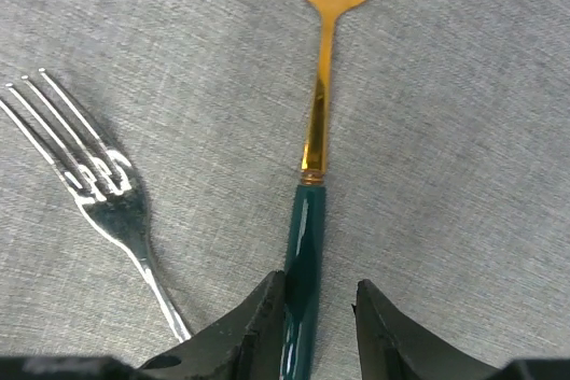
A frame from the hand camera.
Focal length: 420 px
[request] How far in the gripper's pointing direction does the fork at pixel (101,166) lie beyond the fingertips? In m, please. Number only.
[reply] 0.027
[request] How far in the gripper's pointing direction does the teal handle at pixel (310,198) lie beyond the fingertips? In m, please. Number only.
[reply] 0.023
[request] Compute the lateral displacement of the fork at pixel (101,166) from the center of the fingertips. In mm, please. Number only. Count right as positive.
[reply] -73
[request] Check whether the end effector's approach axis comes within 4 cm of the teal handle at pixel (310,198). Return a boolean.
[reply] true
